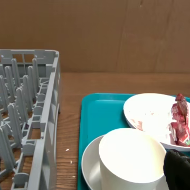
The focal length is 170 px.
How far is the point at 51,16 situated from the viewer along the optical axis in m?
0.51

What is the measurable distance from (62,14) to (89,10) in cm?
8.2

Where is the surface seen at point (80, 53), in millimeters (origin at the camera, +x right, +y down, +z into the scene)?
(-50, -142, 578)

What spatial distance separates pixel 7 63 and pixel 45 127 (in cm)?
34.0

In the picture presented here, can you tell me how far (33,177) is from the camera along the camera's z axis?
147 millimetres

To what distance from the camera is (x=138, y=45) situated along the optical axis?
0.59 m

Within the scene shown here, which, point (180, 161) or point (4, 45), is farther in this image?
point (4, 45)

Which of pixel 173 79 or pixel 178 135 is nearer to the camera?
pixel 178 135

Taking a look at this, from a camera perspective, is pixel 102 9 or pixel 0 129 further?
pixel 102 9

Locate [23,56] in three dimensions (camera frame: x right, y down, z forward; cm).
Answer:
(-20.1, -10.9, 46.7)

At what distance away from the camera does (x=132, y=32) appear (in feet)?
1.85

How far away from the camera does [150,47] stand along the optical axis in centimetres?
59.8

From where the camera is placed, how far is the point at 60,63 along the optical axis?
58.9 cm

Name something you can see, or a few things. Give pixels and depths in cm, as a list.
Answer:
- cup (132, 157): 19.4 cm

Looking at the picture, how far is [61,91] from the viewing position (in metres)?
0.48

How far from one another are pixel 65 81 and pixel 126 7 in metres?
0.29

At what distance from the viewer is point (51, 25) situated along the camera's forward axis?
520 millimetres

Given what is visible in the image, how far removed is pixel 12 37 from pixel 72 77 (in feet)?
0.74
